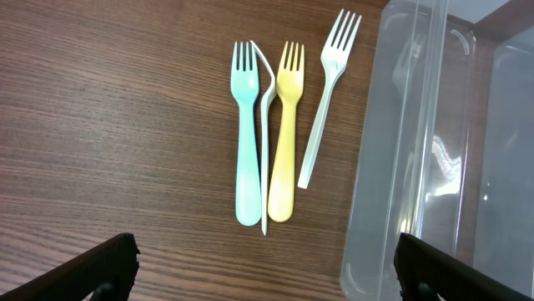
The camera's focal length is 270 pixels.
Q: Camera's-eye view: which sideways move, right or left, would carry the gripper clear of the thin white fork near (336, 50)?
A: left
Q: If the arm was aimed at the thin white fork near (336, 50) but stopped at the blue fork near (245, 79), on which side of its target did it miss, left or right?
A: left
